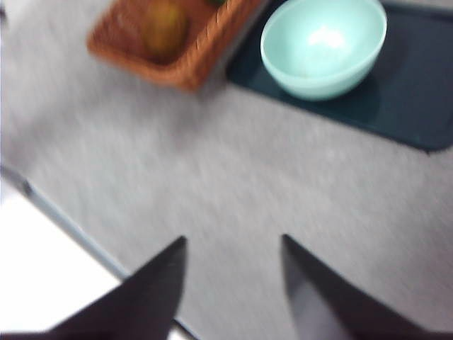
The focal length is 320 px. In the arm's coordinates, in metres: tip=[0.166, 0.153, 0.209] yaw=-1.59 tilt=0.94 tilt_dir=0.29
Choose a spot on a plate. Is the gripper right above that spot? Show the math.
Plate: pixel (414, 91)
Where the gripper would land: (314, 303)
Error right in the picture ≈ 0.122 m
Error up in the picture ≈ 0.190 m
Picture right, in the arm's axes = (cos(yaw), sin(yaw)) = (cos(-1.59), sin(-1.59)) = (-0.019, -1.000)
Picture up, in the arm's axes = (-sin(yaw), cos(yaw)) = (1.000, -0.019)
Move = error right · picture right + error up · picture up = 0.122 · (-0.019, -1.000) + 0.190 · (1.000, -0.019) = (0.188, -0.126) m
Target = tip + move = (0.166, 0.153) + (0.188, -0.126) = (0.354, 0.027) m
Distance to move = √(0.188² + (-0.126)²) = 0.226 m
Lined up (within 0.02 m)? 0.226 ≥ 0.02, so no
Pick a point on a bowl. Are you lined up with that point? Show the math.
Bowl: pixel (323, 44)
Where the gripper would land: (314, 303)
Error right in the picture ≈ 0.046 m
Error up in the picture ≈ 0.272 m
Picture right, in the arm's axes = (cos(yaw), sin(yaw)) = (cos(-1.59), sin(-1.59)) = (-0.019, -1.000)
Picture up, in the arm's axes = (-sin(yaw), cos(yaw)) = (1.000, -0.019)
Move = error right · picture right + error up · picture up = 0.046 · (-0.019, -1.000) + 0.272 · (1.000, -0.019) = (0.271, -0.051) m
Target = tip + move = (0.166, 0.153) + (0.271, -0.051) = (0.437, 0.102) m
Distance to move = √(0.271² + (-0.051)²) = 0.276 m
Lined up (within 0.02 m)? 0.276 ≥ 0.02, so no
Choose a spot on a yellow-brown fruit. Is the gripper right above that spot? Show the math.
Yellow-brown fruit: pixel (164, 26)
Where the gripper would land: (314, 303)
Error right in the picture ≈ -0.138 m
Error up in the picture ≈ 0.325 m
Picture right, in the arm's axes = (cos(yaw), sin(yaw)) = (cos(-1.59), sin(-1.59)) = (-0.019, -1.000)
Picture up, in the arm's axes = (-sin(yaw), cos(yaw)) = (1.000, -0.019)
Move = error right · picture right + error up · picture up = -0.138 · (-0.019, -1.000) + 0.325 · (1.000, -0.019) = (0.328, 0.132) m
Target = tip + move = (0.166, 0.153) + (0.328, 0.132) = (0.494, 0.285) m
Distance to move = √(0.328² + 0.132²) = 0.354 m
Lined up (within 0.02 m)? 0.354 ≥ 0.02, so no
